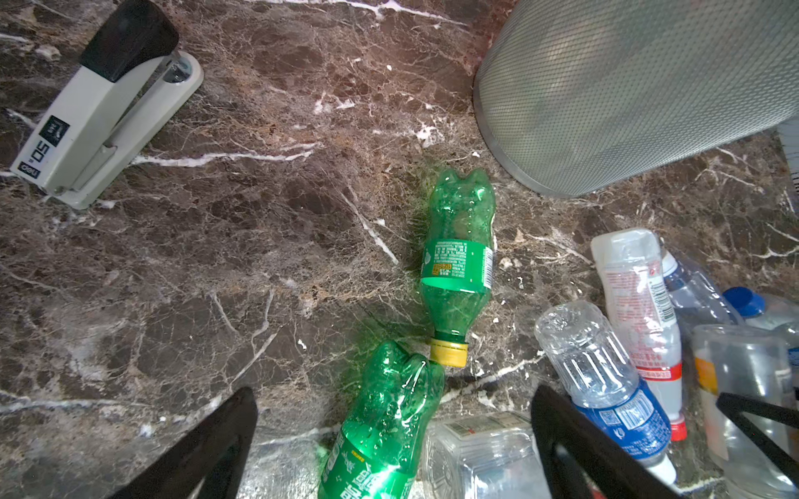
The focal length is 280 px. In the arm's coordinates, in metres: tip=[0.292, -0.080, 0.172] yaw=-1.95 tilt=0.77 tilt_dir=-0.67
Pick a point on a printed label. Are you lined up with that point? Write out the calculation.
Printed label: pixel (356, 477)
Where the gripper would land if lowered straight down: (339, 354)
Offset right in the picture ≈ 0.008 m
Offset up in the picture ≈ -0.065 m
Picture right, in the arm's axes = (cos(yaw), sin(yaw)) = (cos(-1.95), sin(-1.95)) = (-0.370, -0.929)
Picture up, in the arm's axes = (-sin(yaw), cos(yaw)) = (0.929, -0.370)
Move = offset right · picture right + offset up · picture up = 0.008 · (-0.370, -0.929) + (-0.065) · (0.929, -0.370) = (-0.063, 0.017) m
Target = tip + move = (0.292, -0.080) + (-0.063, 0.017) = (0.229, -0.063) m
Distance to move = √((-0.063)² + 0.017²) = 0.065 m
Lined up (within 0.02 m)? 0.065 ≥ 0.02, so no
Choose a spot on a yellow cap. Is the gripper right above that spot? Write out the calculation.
Yellow cap: pixel (447, 352)
Where the gripper would land if lowered straight down: (339, 354)
Offset right in the picture ≈ 0.082 m
Offset up in the picture ≈ 0.002 m
Picture right, in the arm's axes = (cos(yaw), sin(yaw)) = (cos(-1.95), sin(-1.95)) = (-0.370, -0.929)
Picture up, in the arm's axes = (-sin(yaw), cos(yaw)) = (0.929, -0.370)
Move = offset right · picture right + offset up · picture up = 0.082 · (-0.370, -0.929) + 0.002 · (0.929, -0.370) = (-0.028, -0.077) m
Target = tip + move = (0.292, -0.080) + (-0.028, -0.077) = (0.264, -0.157) m
Distance to move = √((-0.028)² + (-0.077)²) = 0.082 m
Lined up (within 0.02 m)? 0.082 ≥ 0.02, so no
